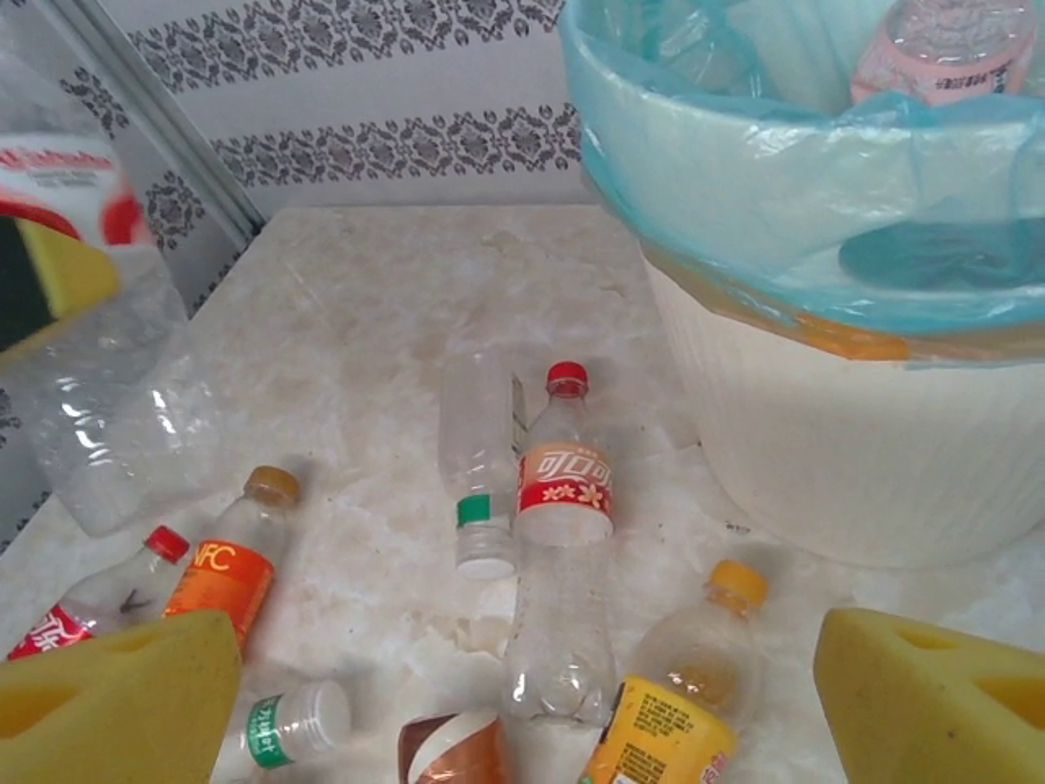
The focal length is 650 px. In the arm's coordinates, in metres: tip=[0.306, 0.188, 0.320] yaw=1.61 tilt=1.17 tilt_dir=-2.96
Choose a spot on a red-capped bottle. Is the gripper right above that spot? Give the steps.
Red-capped bottle: at (564, 490)
Spot straight below the gripper: below the image
Error right in the image ≈ -0.054 m
Error up in the image ≈ 0.175 m
Image right, in the arm's axes = (cos(yaw), sin(yaw)) = (cos(1.61), sin(1.61)) = (-0.039, 0.999)
Image up, in the arm's axes = (-sin(yaw), cos(yaw)) = (-0.999, -0.039)
Move = error right × image right + error up × image up = -0.054 × (-0.039, 0.999) + 0.175 × (-0.999, -0.039) = (-0.173, -0.061) m
Goal = tip + move = (0.306, 0.188) + (-0.173, -0.061) = (0.133, 0.127) m
Distance to move = √((-0.173)² + (-0.061)²) = 0.183 m
Lined up (within 0.02 m)? 0.183 ≥ 0.02, so no
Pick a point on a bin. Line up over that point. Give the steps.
Bin: at (849, 441)
Spot straight below the gripper: below the image
Error right in the image ≈ 0.089 m
Error up in the image ≈ 0.121 m
Image right, in the arm's axes = (cos(yaw), sin(yaw)) = (cos(1.61), sin(1.61)) = (-0.039, 0.999)
Image up, in the arm's axes = (-sin(yaw), cos(yaw)) = (-0.999, -0.039)
Move = error right × image right + error up × image up = 0.089 × (-0.039, 0.999) + 0.121 × (-0.999, -0.039) = (-0.124, 0.084) m
Goal = tip + move = (0.306, 0.188) + (-0.124, 0.084) = (0.182, 0.272) m
Distance to move = √((-0.124)² + 0.084²) = 0.150 m
Already lined up (within 0.02 m)? 0.150 ≥ 0.02, so no
